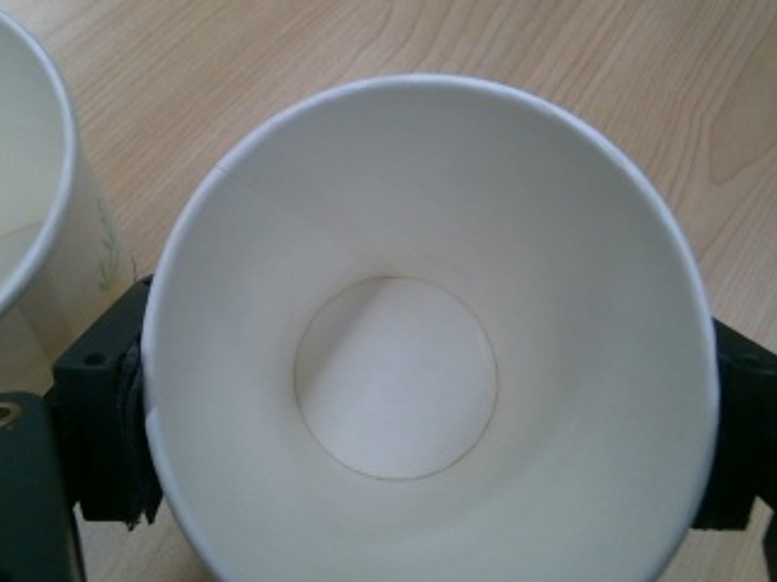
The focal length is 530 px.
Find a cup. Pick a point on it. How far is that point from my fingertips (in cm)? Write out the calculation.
Where the fingertips would meet: pixel (382, 300), depth ≈ 11.2 cm
Cup: pixel (430, 335), depth ≈ 12.2 cm
Forward = object depth − fingertip depth = 12.2 − 11.2 = 1.0 cm
Right of the fingertips ≈ 1.2 cm
Down from the fingertips ≈ 0.8 cm
Distance = √(forward² + right² + down²) = √(1.0² + 1.2² + 0.8²) = 1.8 cm
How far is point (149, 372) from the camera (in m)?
0.071
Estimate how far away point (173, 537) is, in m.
0.136
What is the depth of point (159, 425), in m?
0.070
